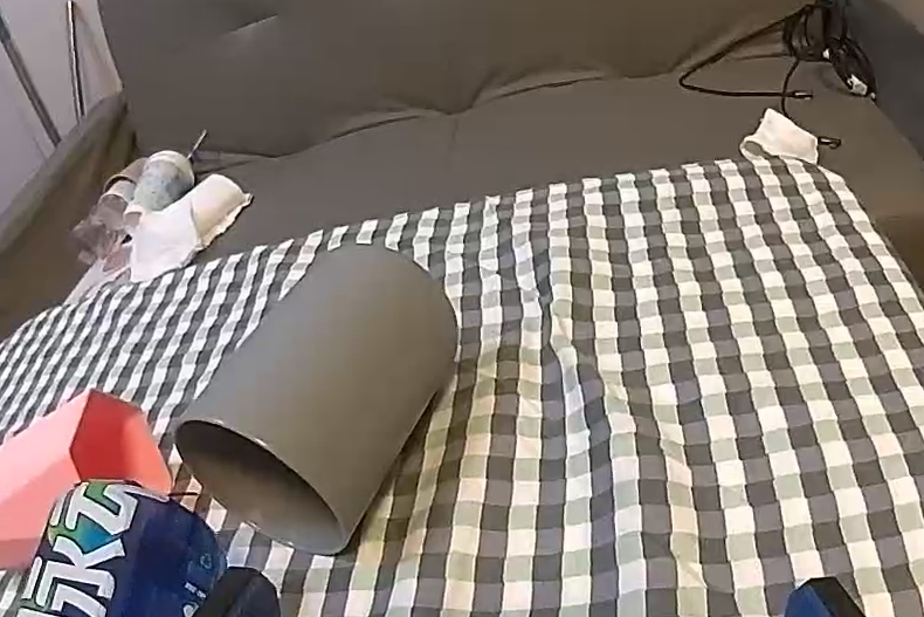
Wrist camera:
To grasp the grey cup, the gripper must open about 2.6 inches.
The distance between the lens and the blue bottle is 7.1 inches.
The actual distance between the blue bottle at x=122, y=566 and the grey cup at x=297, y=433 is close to 2.7 inches.
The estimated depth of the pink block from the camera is 9.2 inches.
